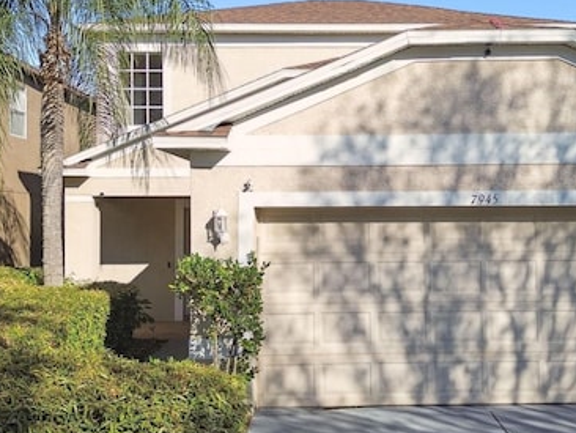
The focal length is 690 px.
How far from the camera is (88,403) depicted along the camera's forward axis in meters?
4.18

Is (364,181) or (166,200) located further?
(166,200)

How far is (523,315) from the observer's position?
7703 millimetres

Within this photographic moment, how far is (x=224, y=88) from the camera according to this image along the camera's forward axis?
14222 millimetres

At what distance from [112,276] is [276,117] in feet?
26.0

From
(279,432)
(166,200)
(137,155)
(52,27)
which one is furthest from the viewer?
(166,200)

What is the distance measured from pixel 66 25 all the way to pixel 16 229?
7.65m

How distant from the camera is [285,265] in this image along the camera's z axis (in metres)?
8.03

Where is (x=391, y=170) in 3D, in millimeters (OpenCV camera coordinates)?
(1167, -516, 7663)

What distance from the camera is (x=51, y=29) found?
29.3ft

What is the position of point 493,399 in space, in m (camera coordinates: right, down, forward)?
(2.37, 2.10, 7.72)

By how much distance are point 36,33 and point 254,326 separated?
4728 millimetres

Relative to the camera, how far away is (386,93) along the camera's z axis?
25.3ft

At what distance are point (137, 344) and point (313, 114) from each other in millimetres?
6075

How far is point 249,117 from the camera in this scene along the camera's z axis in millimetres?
7801

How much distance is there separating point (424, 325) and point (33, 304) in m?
4.33

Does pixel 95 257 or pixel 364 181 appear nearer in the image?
pixel 364 181

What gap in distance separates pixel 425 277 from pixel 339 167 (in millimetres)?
1625

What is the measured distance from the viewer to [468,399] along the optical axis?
7745mm

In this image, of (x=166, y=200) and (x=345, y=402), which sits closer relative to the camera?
(x=345, y=402)

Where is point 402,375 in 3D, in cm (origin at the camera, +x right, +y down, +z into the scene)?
(132, 183, 783)

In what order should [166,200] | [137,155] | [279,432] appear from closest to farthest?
1. [279,432]
2. [137,155]
3. [166,200]

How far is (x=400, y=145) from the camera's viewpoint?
7.64 meters
